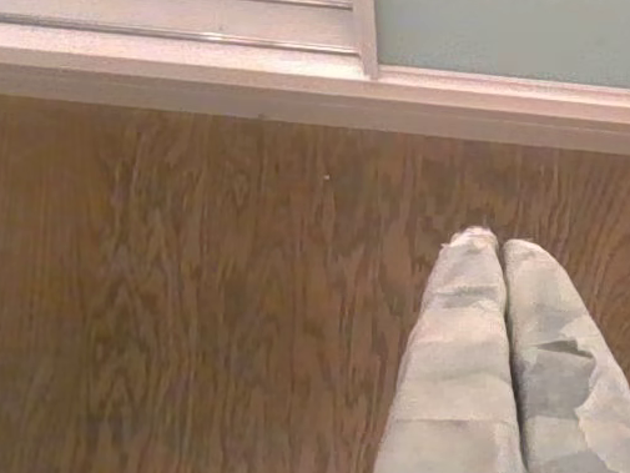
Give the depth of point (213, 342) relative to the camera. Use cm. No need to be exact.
Approximately 67 cm.
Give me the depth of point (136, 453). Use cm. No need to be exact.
Approximately 65 cm.
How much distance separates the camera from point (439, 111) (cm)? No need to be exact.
Approximately 67 cm.
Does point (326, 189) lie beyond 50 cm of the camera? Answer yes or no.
Yes.
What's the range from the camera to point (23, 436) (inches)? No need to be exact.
Approximately 26 in.
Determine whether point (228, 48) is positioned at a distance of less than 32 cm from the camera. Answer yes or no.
No.
